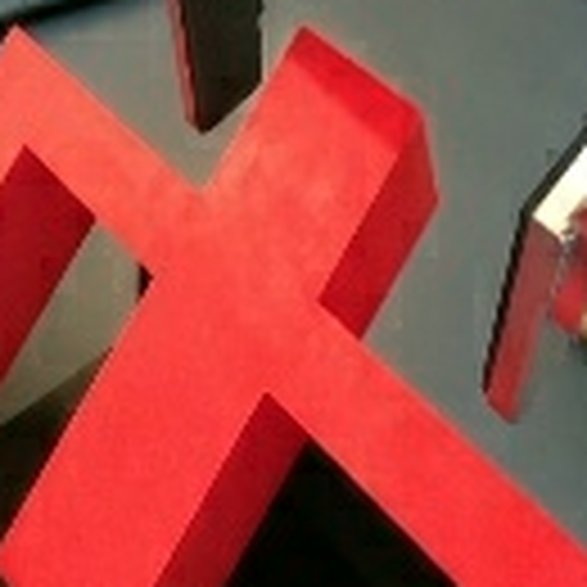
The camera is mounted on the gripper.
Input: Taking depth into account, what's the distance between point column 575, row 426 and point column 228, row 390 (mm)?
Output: Around 146 mm.
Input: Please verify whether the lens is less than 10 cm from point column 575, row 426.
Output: No.
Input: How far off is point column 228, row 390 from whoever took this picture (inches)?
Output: Around 5.0 in.
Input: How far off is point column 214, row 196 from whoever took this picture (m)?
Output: Around 0.139 m.
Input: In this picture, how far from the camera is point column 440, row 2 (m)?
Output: Around 0.411 m.
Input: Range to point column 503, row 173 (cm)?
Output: Around 31.3 cm.
